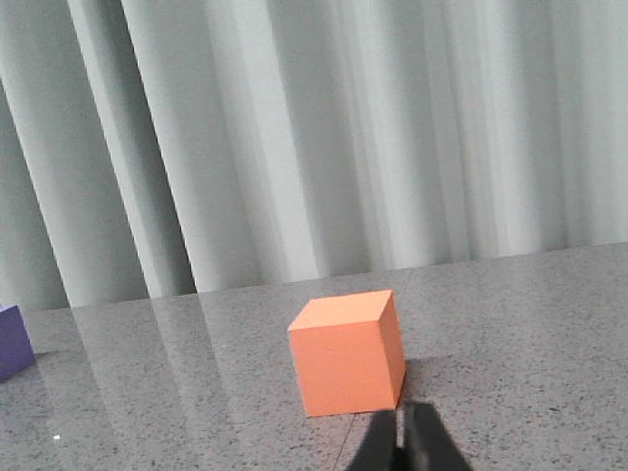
Q1. Which way should I jog the tool to line it up with the orange cube near 348,352, left or right?
A1. Left.

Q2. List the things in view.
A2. An orange block, part of a purple block, a speckled grey surface, a pale curtain-like backdrop and the dark tips of a gripper are in view.

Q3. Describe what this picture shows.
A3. An orange block sits on a speckled grey surface in front of a pale, rippled curtain-like backdrop, with part of a purple block at the left edge and a blurry dark gripper at the bottom.

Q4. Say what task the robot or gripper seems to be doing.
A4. It seems to be approaching a block on the surface, perhaps to pick it up.

